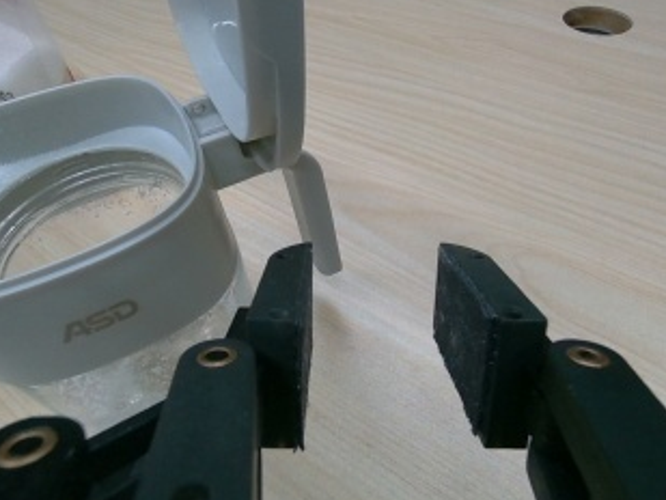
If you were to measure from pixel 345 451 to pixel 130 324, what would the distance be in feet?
0.308

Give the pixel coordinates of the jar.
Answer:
(61, 229)

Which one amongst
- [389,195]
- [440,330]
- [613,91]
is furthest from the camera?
[613,91]

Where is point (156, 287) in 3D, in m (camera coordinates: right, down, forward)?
(-0.041, 0.009, 0.109)

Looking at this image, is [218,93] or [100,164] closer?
[218,93]

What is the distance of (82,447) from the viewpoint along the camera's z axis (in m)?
0.059

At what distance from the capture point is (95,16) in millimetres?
416

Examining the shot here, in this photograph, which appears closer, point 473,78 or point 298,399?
point 298,399

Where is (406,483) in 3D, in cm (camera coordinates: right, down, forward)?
(2.5, 8.0, 15.9)

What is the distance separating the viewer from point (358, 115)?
0.296 metres

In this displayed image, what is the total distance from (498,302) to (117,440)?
6.1 centimetres

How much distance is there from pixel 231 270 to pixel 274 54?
6.6 cm

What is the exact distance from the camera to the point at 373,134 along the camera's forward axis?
283 millimetres

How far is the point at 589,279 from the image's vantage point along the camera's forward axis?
0.681 feet

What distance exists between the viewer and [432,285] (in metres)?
0.210

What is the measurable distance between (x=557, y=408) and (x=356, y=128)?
243 mm

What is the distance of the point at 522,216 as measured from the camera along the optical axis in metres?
0.234

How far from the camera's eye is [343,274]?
0.712ft
